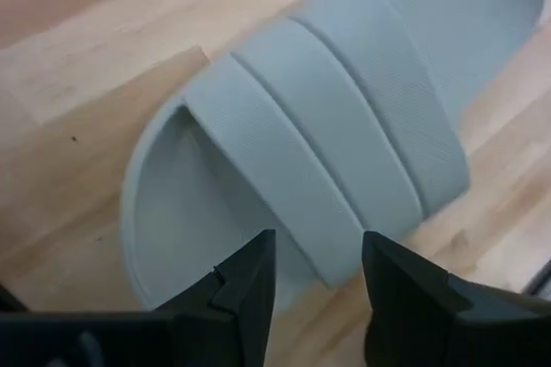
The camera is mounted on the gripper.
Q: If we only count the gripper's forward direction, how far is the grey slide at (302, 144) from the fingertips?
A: 12 mm
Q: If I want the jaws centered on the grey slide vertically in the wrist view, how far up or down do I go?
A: up: 31 mm
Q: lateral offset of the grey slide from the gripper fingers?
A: left: 6 mm
